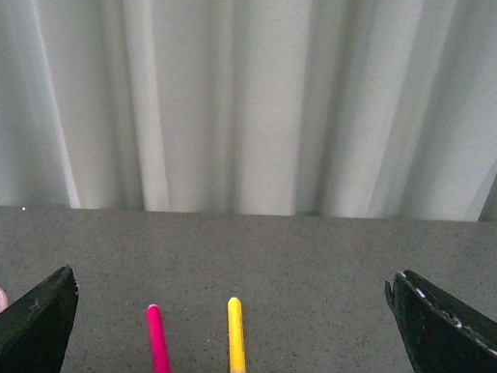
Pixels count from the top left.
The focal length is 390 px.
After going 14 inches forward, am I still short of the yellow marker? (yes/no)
no
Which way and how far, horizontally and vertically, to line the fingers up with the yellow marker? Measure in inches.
1.4 inches to the right; 10.7 inches down
